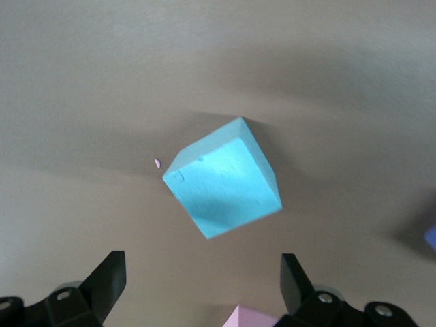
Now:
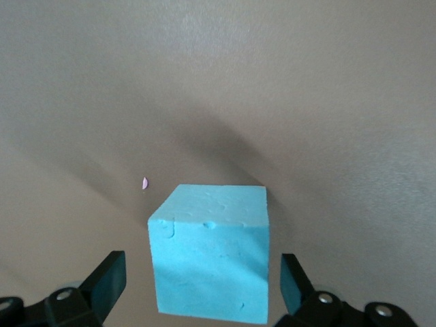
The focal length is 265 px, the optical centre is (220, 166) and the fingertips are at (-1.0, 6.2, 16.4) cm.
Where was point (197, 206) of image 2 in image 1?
[193, 153]
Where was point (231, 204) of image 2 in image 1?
[216, 138]
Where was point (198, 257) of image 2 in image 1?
[208, 184]
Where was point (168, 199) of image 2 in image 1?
[174, 160]
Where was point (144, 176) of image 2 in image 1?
[154, 157]
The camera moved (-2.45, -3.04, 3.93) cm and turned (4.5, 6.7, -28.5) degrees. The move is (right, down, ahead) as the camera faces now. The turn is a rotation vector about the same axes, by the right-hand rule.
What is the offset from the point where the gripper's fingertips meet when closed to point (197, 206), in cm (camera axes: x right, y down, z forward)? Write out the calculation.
Match in image 1: (193, 153)
Lens distortion: small
Corrected for the turn = (193, 153) rotated by (-4.5, -6.7, 28.5) degrees = (167, 154)
Shift in y = 154 − 206 = -52 px
Pixels from centre = 154 − 166 = -12 px
Depth = (focal length × move down − pixels from centre × move ahead) ÷ shift = (265 × (-3.04) − (-12) × 3.93) ÷ (-52) = (-805.6 − (-47.16)) ÷ (-52) = -758.44 ÷ (-52) = 14.6 cm
Right of the camera = (x − centre x) × depth ÷ focal length = (197 − 220) × 14.6 ÷ 265 = -1.3 cm
Down from the camera = (y − centre y) × depth ÷ focal length = (206 − 166) × 14.6 ÷ 265 = 2.2 cm
From the fingertips = (right, down, depth) − fingertips = (-1.3, 2.2, 14.6) − (-1.0, 6.2, 16.4) = (-0.3, -4.0, -1.8) cm
Is that point where the fingertips would close? no
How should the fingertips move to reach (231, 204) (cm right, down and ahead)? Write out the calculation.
Match in image 1: (216, 138)
Lens distortion: small
Corrected for the turn = (216, 138) rotated by (-4.5, -6.7, 28.5) degrees = (195, 152)
Shift in y = 152 − 204 = -52 px
Pixels from centre = 152 − 166 = -14 px
Depth = (focal length × move down − pixels from centre × move ahead) ÷ shift = (265 × (-3.04) − (-14) × 3.93) ÷ (-52) = (-805.6 − (-55.02)) ÷ (-52) = -750.58 ÷ (-52) = 14.4 cm
Right of the camera = (x − centre x) × depth ÷ focal length = (231 − 220) × 14.4 ÷ 265 = 0.6 cm
Down from the camera = (y − centre y) × depth ÷ focal length = (204 − 166) × 14.4 ÷ 265 = 2.1 cm
From the fingertips = (right, down, depth) − fingertips = (0.6, 2.1, 14.4) − (-1.0, 6.2, 16.4) = (1.6, -4.1, -2.0) cm
Is that point where the fingertips would close? no
